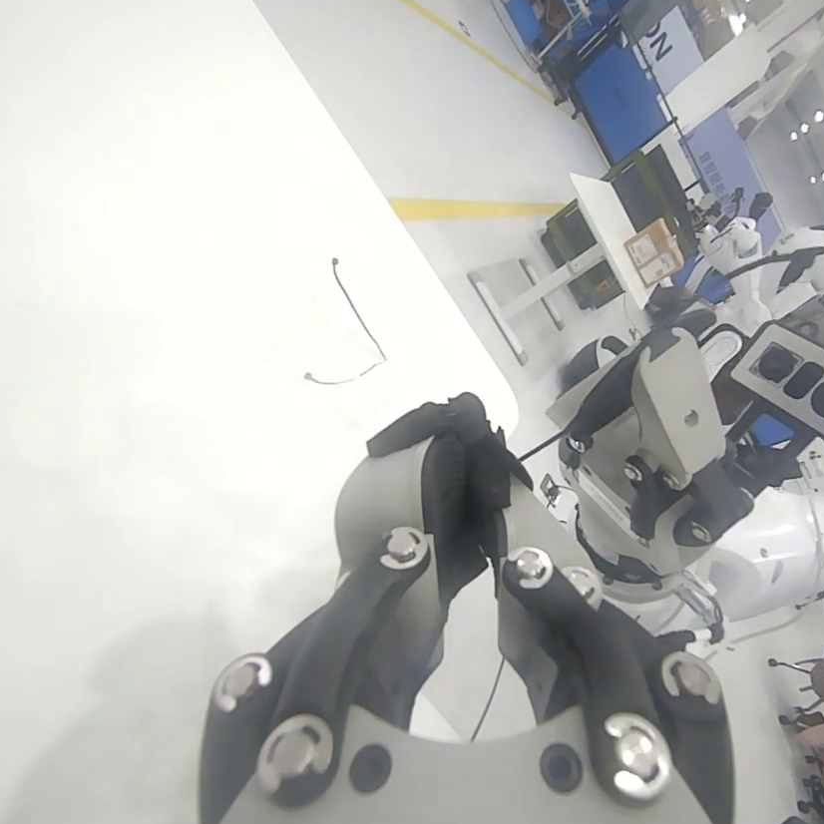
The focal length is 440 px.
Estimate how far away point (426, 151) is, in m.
2.26
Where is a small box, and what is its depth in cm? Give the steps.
Position in the image: (654, 251)
Opposite edges: (642, 230), (668, 276)
Size in the image = sqrt((668 - 642)**2 + (276 - 230)**2) = 53 px
True size ~ 23.3 cm
Depth = focal length * true size / size in the image = 440 * 23.3 / 53 = 193.4 cm
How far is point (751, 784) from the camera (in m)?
2.33
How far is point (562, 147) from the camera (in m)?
4.31
